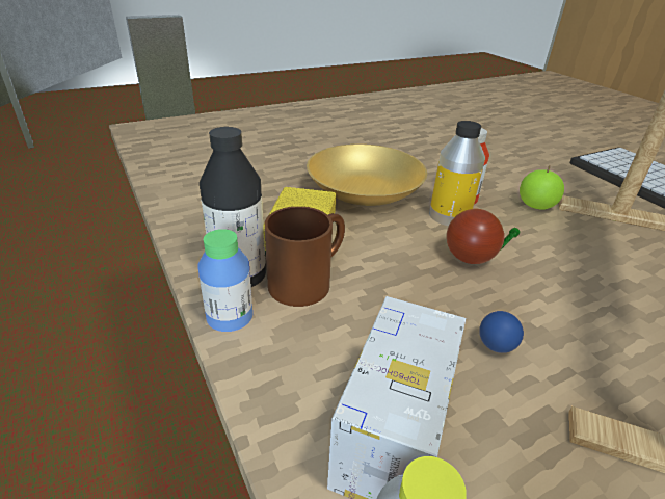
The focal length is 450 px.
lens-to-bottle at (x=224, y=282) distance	412 millimetres
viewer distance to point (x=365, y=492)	308 millimetres
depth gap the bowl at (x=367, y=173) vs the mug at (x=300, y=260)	294 millimetres
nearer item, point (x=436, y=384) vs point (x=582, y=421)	point (x=436, y=384)
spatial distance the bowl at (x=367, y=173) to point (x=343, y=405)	510 millimetres
